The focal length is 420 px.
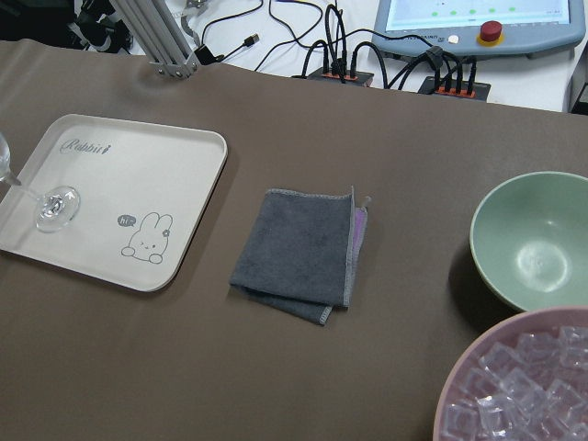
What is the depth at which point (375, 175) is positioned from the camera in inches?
19.01

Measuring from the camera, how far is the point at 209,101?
1.964 ft

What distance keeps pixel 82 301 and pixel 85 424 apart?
13.6 cm

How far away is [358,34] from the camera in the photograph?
72.4cm

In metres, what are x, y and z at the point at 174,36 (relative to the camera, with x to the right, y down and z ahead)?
(-0.164, -0.248, 0.576)

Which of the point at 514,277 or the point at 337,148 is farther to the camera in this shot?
the point at 337,148

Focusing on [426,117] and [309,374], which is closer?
[309,374]

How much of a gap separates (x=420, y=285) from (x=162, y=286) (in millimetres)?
278

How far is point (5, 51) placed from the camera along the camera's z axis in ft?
2.577

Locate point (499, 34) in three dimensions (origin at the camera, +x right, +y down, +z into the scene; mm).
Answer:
(291, -263, 604)

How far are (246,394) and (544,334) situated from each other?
264 mm

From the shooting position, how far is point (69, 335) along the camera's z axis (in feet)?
1.593

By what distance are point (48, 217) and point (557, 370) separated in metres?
0.594

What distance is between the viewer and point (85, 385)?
0.454 metres

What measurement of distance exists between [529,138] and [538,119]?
2.7 cm

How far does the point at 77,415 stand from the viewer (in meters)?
0.441

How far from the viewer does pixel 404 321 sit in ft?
1.330

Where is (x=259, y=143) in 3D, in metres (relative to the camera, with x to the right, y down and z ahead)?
(-0.046, -0.096, 0.544)

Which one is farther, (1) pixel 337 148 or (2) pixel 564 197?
(1) pixel 337 148

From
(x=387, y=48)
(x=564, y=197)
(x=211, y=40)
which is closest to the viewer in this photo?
(x=564, y=197)

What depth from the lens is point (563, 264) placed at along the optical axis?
15.19 inches

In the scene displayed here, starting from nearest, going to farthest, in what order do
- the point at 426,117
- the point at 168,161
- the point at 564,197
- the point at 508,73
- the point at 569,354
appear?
the point at 569,354
the point at 564,197
the point at 426,117
the point at 168,161
the point at 508,73

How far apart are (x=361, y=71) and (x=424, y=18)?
12.8 centimetres
